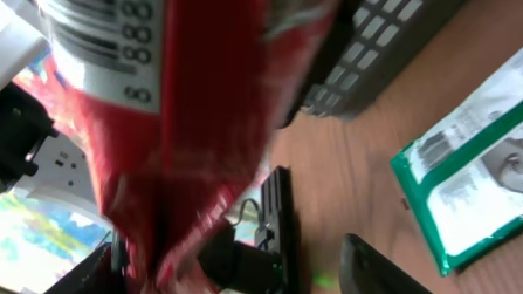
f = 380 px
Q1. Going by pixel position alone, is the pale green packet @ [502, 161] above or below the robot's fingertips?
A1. above

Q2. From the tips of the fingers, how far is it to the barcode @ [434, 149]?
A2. 33 cm

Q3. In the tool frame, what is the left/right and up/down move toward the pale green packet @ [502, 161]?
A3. right 21 cm, down 7 cm

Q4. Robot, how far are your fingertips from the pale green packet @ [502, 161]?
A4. 28 cm

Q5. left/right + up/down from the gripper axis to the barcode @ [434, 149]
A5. right 20 cm, down 9 cm

